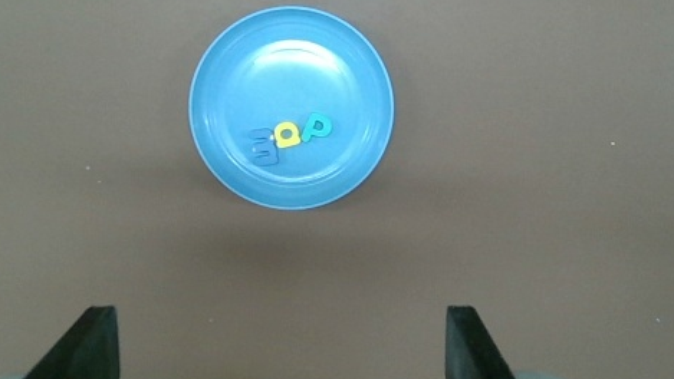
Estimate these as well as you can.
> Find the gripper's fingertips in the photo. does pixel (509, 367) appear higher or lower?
lower
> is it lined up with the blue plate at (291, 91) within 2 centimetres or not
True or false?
false
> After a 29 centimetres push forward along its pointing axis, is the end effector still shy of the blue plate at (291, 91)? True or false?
true
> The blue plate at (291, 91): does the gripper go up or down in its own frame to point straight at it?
up
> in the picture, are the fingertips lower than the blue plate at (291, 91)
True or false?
true
